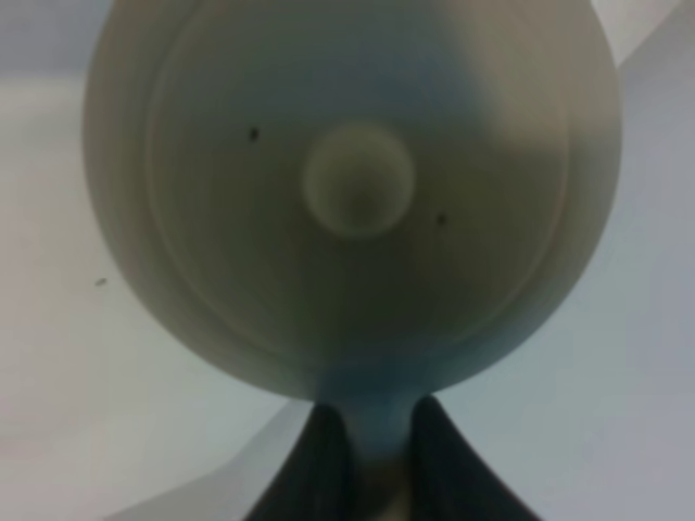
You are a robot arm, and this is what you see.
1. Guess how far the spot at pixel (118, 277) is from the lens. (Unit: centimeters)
about 28.4 cm
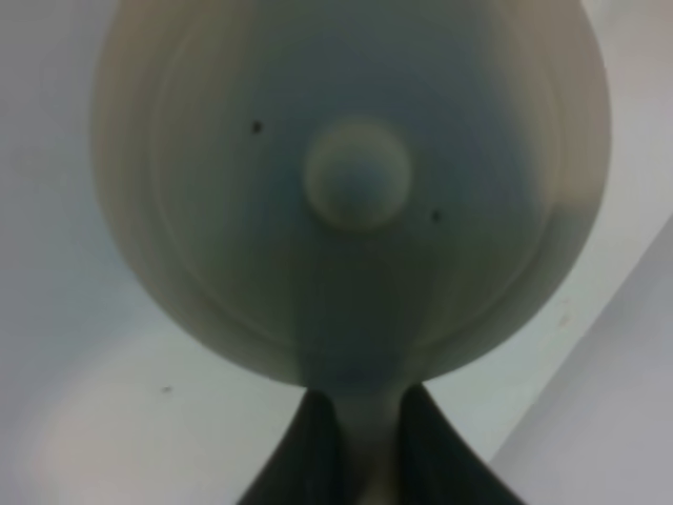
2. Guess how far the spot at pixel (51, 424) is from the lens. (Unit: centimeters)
about 23.2 cm
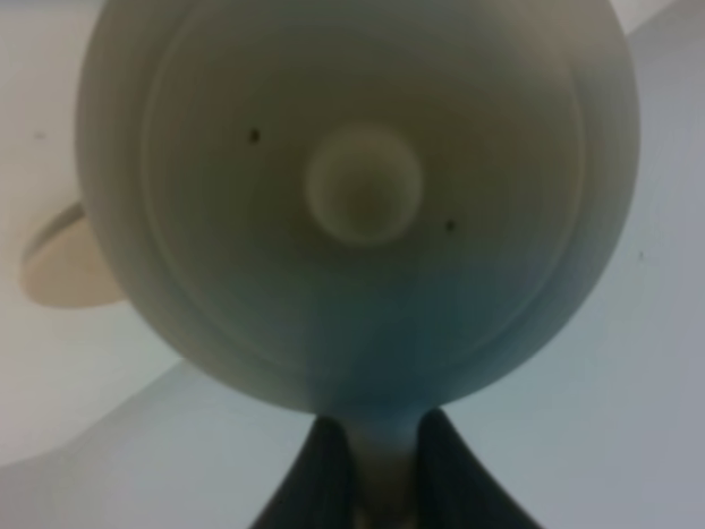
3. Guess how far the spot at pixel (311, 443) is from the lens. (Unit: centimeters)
about 10.3 cm
